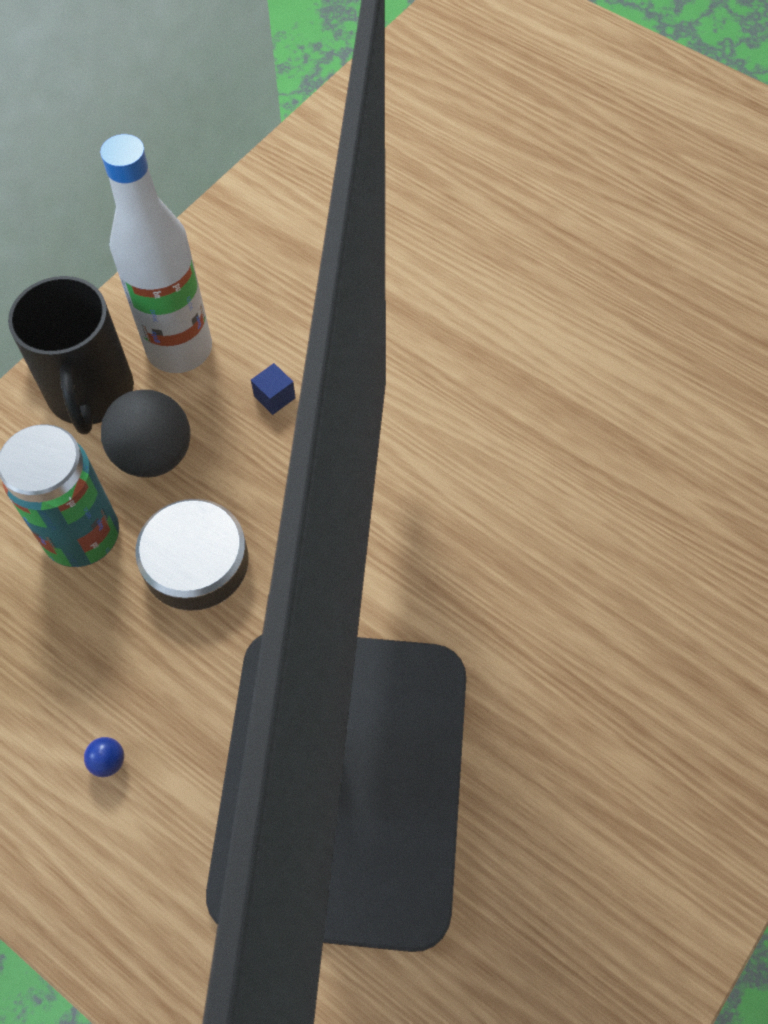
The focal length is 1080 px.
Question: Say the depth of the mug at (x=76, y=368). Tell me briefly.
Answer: Around 855 mm.

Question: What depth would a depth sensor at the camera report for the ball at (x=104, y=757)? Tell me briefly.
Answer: Maybe 765 mm.

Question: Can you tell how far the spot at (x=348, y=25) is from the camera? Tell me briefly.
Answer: Close to 2403 mm.

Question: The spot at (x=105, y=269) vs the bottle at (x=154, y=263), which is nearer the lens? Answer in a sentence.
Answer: The closer one is the bottle at (x=154, y=263).

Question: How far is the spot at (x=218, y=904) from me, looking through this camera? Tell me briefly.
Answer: Approximately 736 mm.

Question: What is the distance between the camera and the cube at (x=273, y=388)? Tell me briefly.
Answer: 911 mm, roughly.

